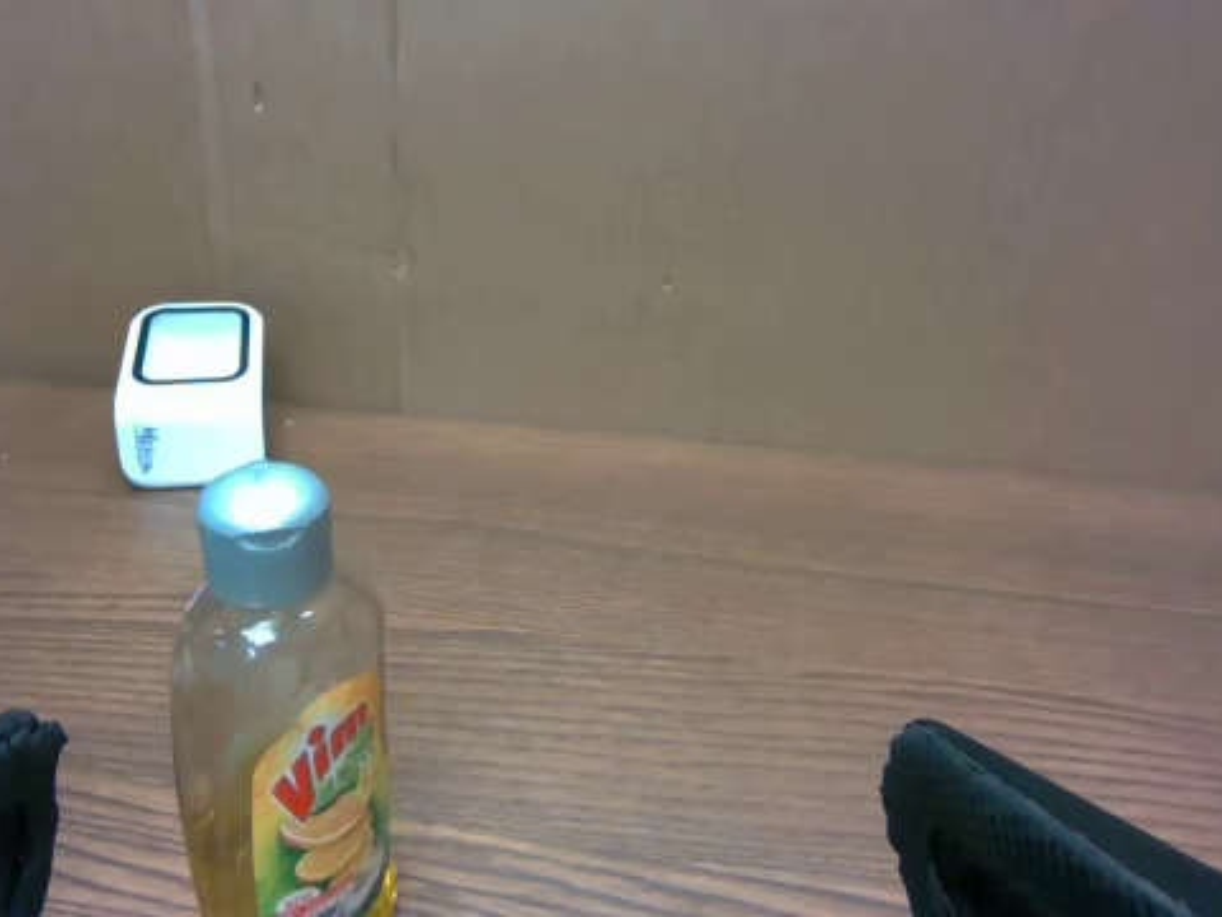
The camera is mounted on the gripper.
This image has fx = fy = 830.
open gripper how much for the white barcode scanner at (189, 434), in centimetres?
Roughly 8.8 cm.
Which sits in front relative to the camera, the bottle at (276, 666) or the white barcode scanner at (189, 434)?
The bottle.
